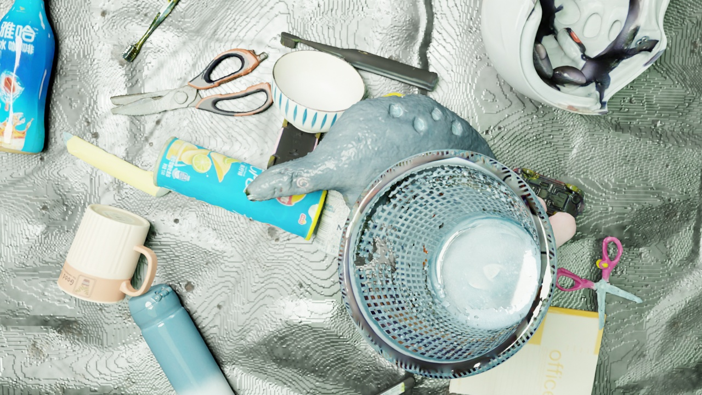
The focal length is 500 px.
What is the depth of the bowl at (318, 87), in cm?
63.7
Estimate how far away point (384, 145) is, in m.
0.56
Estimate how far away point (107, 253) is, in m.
0.61
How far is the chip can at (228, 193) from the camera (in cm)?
65.3
